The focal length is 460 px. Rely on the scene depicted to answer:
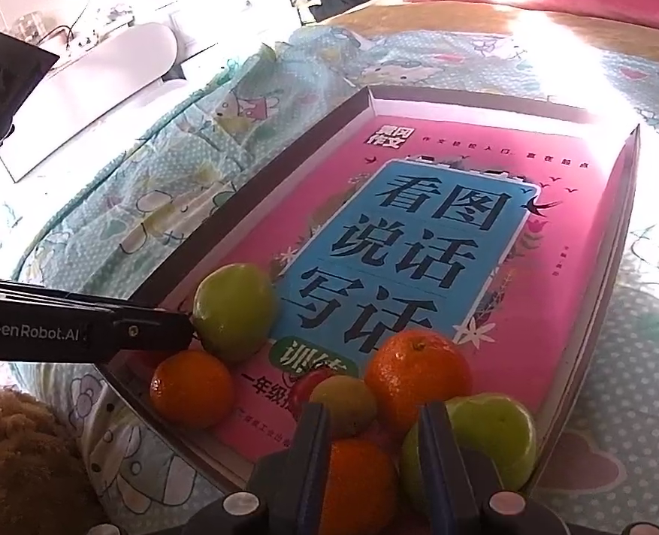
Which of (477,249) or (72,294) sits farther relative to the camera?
(477,249)

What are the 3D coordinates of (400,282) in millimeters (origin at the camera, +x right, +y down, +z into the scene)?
(37, 8, 239)

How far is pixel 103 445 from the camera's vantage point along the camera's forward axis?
0.767 feet

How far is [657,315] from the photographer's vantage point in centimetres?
18.5

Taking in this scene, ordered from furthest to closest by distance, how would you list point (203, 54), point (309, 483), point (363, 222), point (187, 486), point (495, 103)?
point (203, 54) → point (495, 103) → point (363, 222) → point (187, 486) → point (309, 483)

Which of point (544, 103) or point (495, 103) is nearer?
point (544, 103)

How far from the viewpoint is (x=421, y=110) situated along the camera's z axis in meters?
0.355

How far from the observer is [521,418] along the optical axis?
12.4 centimetres

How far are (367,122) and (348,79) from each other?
133 mm

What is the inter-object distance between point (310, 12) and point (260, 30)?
0.251m

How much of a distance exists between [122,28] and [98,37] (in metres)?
0.093

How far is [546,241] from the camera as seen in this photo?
23.2 centimetres

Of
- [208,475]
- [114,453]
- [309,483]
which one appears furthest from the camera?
[114,453]

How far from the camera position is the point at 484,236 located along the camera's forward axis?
24.8cm

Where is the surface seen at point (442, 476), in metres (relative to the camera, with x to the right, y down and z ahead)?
(0.022, 0.042, 0.084)

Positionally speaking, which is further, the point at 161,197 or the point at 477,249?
the point at 161,197

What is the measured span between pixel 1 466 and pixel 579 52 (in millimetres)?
634

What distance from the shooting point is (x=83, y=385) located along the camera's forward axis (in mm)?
261

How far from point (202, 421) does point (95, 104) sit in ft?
3.758

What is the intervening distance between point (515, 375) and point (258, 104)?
16.13 inches

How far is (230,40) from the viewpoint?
4.443 ft

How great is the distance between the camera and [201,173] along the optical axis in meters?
0.418

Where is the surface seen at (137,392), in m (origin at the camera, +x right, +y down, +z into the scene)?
(-0.105, 0.066, 0.229)
